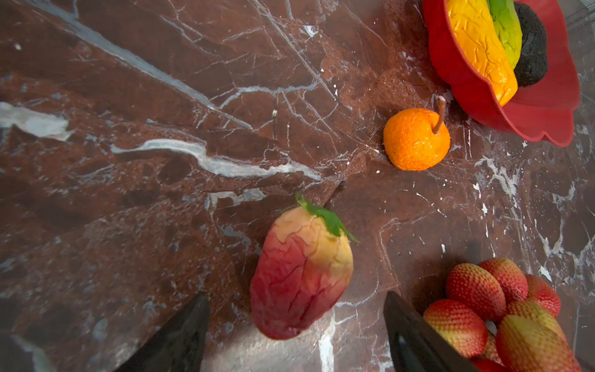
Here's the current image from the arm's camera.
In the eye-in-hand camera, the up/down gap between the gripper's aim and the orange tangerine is 4.6 cm up.
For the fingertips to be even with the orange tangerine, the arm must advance 9.1 cm.
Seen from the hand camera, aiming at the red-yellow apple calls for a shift up.
